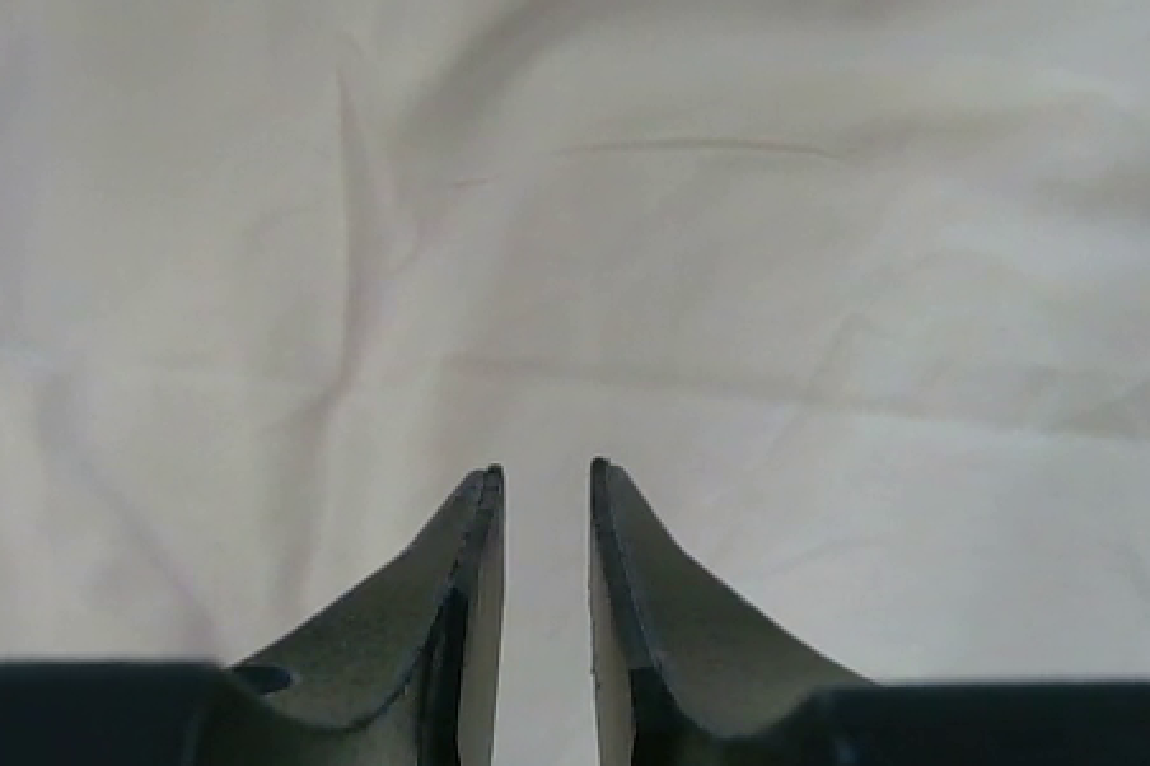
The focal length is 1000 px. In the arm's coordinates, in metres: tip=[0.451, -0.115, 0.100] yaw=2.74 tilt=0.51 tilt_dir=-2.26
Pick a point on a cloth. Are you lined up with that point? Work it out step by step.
Cloth: pixel (281, 138)
Spot straight below the gripper: (487, 305)
Error right in the image: about -0.042 m
Error up in the image: about 0.040 m
Image right, in the arm's axes = (cos(yaw), sin(yaw)) = (cos(2.74), sin(2.74)) = (-0.920, 0.391)
Image up, in the arm's axes = (-sin(yaw), cos(yaw)) = (-0.391, -0.920)
Move = error right * image right + error up * image up = -0.042 * (-0.920, 0.391) + 0.040 * (-0.391, -0.920) = (0.023, -0.053) m
New position = tip + move = (0.451, -0.115) + (0.023, -0.053) = (0.474, -0.168) m
Length of the move = sqrt(0.023^2 + (-0.053)^2) = 0.058 m
Lined up (within 0.02 m)? 0.058 >= 0.02, so no
